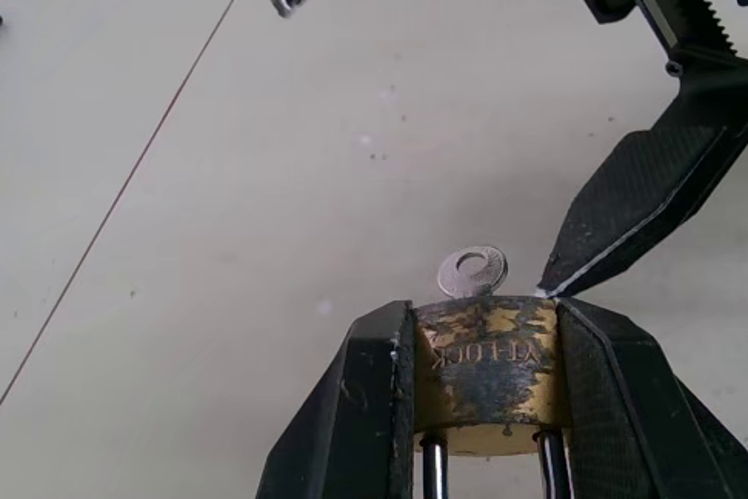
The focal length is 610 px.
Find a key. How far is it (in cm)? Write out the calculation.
Pixel: (473, 273)
Edge pixels: (437, 272), (507, 272)
Size in pixels = 507 - 437 = 70 px
Physical size ~ 1.3 cm
Distance from the camera = focal length * physical size / size in pixels = 610 * 1.3 / 70 = 11.3 cm
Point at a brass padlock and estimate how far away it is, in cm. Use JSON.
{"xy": [485, 371], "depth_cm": 9.0}
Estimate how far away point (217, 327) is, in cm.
19.9
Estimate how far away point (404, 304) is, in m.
0.100
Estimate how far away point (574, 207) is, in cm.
12.8
